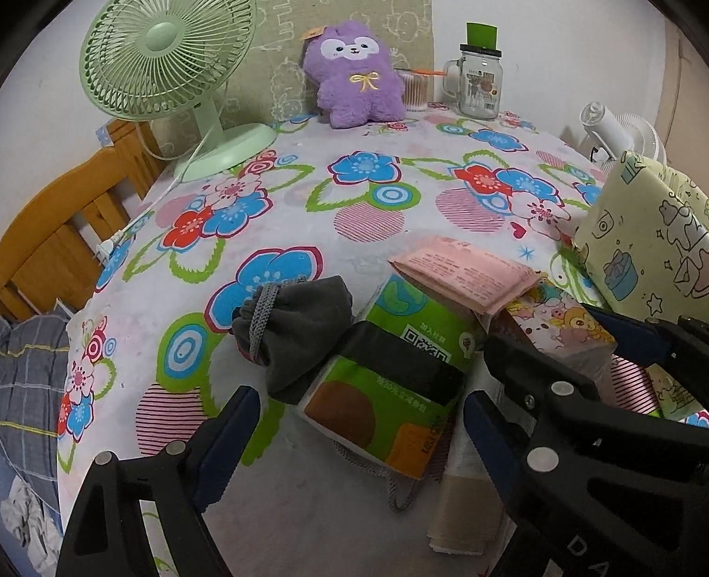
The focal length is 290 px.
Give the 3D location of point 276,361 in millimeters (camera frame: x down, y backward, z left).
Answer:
(30, -114, 33)

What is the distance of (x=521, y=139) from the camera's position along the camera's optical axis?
34.7 cm

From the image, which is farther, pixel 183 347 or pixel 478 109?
pixel 478 109

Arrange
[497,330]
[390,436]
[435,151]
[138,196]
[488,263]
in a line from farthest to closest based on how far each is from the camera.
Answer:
[138,196], [435,151], [488,263], [497,330], [390,436]

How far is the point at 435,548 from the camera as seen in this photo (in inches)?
2.92

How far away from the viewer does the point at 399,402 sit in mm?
99

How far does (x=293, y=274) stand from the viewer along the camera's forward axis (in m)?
0.190

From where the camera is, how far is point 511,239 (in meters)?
0.195

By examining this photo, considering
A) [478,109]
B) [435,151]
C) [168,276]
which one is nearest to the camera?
[168,276]

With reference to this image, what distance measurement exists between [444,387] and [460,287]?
4.7 cm

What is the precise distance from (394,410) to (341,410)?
0.020 m

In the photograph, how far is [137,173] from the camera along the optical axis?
39.6 cm

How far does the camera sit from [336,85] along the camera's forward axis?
1.135ft

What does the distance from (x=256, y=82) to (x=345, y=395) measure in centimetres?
54.7

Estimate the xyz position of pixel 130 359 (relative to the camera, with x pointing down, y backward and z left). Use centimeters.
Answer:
(4.8, -15.6, 16.5)

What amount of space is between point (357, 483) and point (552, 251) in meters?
0.210

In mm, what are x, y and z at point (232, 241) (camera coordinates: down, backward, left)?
(-41, -224, 104)

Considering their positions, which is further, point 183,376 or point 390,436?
point 183,376

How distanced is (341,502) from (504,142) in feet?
1.455

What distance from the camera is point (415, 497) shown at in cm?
9.8

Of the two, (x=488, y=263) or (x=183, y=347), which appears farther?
(x=183, y=347)

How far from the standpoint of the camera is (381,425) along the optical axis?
0.306 feet

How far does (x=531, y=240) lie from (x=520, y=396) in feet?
0.539
